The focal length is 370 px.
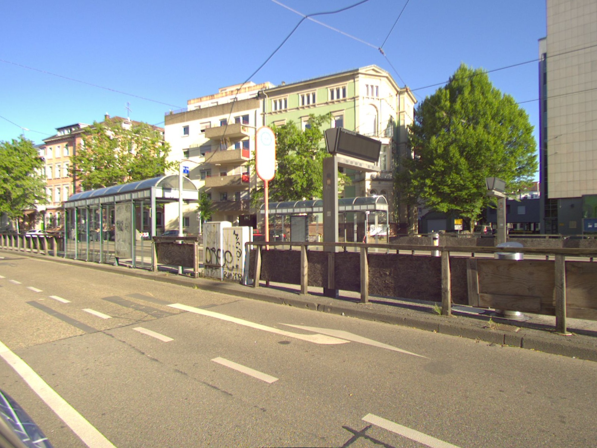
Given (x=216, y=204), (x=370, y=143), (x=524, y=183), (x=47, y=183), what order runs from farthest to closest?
(x=47, y=183) > (x=216, y=204) > (x=524, y=183) > (x=370, y=143)

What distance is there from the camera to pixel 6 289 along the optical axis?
9579mm

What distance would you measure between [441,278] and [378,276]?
42.2 inches

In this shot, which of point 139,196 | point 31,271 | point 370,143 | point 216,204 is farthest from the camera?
point 216,204

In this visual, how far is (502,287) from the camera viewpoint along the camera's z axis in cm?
500

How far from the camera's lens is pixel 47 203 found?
58.8 metres

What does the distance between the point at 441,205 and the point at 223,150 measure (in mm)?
26476

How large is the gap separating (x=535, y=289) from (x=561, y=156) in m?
35.3

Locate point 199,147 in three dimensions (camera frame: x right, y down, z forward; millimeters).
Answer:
(-11934, -9035, 45247)

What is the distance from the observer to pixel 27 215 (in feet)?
210

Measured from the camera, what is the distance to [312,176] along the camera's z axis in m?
29.9

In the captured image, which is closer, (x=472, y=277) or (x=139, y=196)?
(x=472, y=277)

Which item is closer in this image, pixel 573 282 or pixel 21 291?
pixel 573 282

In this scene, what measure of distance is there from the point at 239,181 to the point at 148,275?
99.4 ft

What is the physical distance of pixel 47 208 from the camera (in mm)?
61253

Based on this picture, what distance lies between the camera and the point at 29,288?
9503mm

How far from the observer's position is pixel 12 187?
176ft

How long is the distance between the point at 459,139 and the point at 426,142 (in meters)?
5.45

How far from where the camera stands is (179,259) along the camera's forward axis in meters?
10.5

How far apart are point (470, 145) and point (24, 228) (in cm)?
7175

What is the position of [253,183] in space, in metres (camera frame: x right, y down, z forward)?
(-4.90, -4.34, 41.27)

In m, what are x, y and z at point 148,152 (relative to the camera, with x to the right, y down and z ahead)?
(-17.46, -8.09, 43.79)

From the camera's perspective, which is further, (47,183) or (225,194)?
(47,183)
